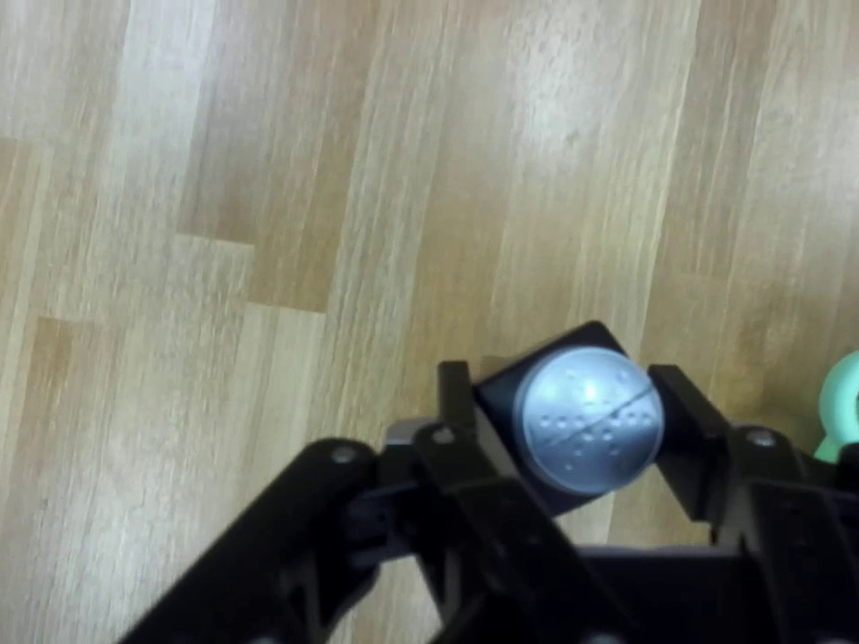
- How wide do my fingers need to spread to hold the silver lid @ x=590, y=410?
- 3.3cm
